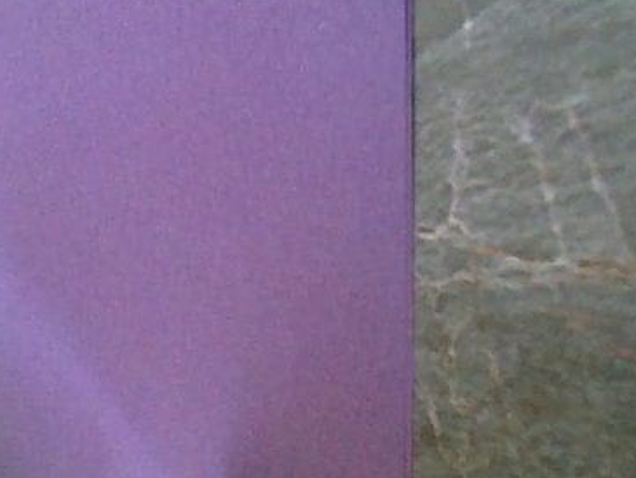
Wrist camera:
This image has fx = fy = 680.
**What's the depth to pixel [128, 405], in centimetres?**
The depth of pixel [128, 405] is 10.0 cm.

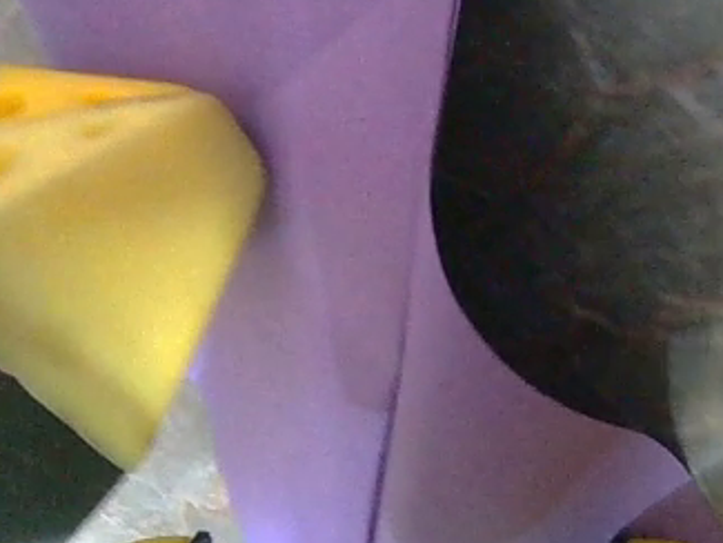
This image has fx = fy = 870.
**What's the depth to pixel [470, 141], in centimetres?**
The depth of pixel [470, 141] is 8.4 cm.

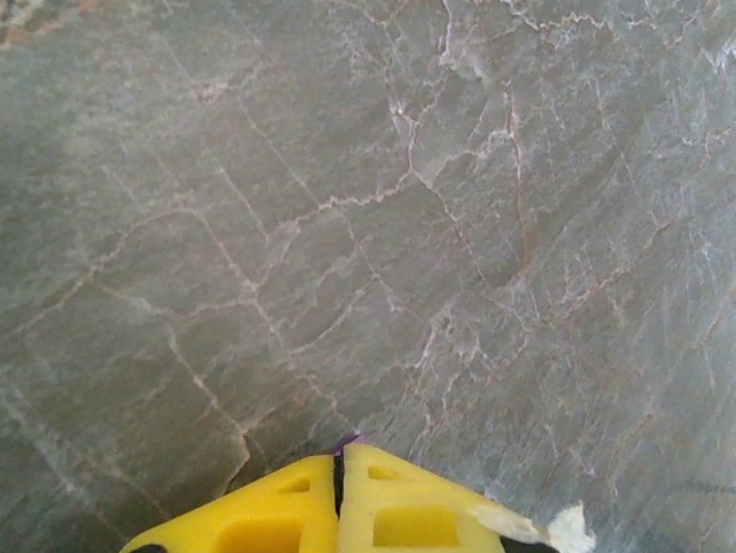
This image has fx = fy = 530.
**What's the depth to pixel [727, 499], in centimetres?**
The depth of pixel [727, 499] is 24.1 cm.

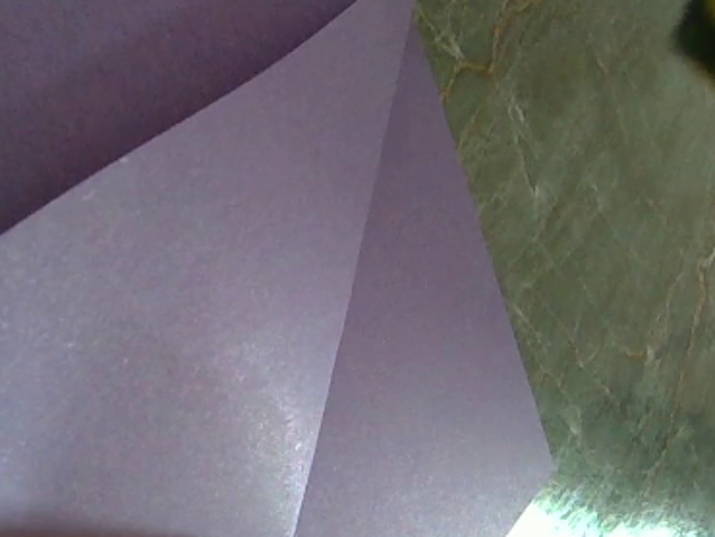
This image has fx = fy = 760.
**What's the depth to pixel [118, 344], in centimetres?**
The depth of pixel [118, 344] is 7.3 cm.

